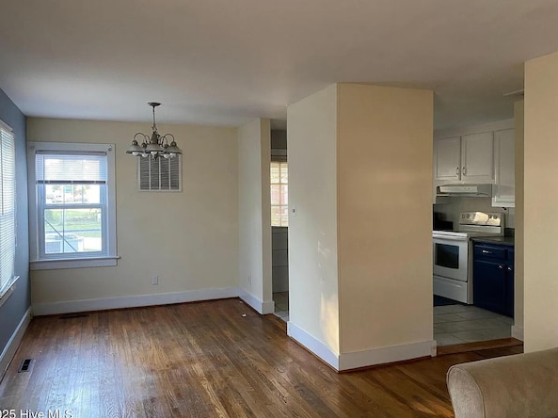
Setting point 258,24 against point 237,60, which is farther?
point 237,60

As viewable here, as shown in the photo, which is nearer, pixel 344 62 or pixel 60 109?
pixel 344 62

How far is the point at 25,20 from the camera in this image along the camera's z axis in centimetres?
225

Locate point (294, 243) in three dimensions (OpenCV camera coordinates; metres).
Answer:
(0.16, 0.34, 4.38)

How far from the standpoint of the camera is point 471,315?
17.2 ft

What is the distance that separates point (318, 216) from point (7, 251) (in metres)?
2.74

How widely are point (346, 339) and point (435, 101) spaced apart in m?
2.39

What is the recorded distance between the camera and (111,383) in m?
3.45

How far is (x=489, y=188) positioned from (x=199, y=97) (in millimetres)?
3799

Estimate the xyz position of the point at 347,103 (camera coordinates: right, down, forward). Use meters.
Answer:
(0.55, -0.85, 3.61)

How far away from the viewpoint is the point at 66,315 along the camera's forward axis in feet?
17.5

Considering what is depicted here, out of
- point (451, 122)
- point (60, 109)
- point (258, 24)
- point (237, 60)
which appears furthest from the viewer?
point (451, 122)

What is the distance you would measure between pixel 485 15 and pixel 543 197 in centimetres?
133

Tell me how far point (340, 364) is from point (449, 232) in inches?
125

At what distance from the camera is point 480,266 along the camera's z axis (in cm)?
554

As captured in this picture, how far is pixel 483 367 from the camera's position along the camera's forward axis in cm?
202

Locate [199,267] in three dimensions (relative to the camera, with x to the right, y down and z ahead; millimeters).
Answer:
(-1063, 791, 6036)

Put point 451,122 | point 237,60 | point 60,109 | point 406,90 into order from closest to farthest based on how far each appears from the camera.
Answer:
point 237,60 < point 406,90 < point 60,109 < point 451,122

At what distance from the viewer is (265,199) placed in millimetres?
5359

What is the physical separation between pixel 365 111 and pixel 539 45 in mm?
1312

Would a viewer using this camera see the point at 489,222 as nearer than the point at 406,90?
No

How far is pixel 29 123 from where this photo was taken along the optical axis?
5198 mm

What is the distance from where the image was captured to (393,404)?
3.08m
